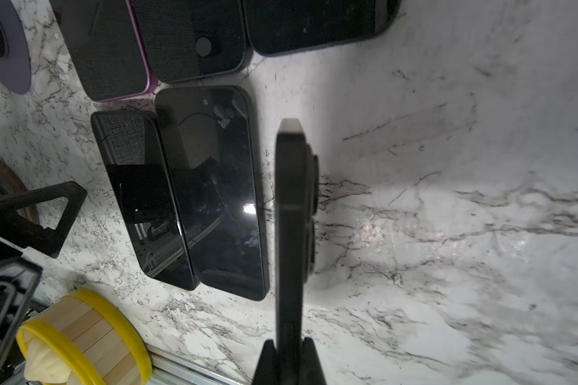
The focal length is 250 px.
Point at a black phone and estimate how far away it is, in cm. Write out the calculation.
Position in the image: (288, 25)
Edge pixels: (246, 27), (386, 27)
Span in pixels = 386 - 246 = 140 px
True span ~ 6.6 cm
Depth = focal length * true span / span in pixels = 250 * 6.6 / 140 = 11.8 cm
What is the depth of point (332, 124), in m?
0.132
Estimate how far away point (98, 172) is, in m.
0.229
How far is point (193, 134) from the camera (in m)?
0.160
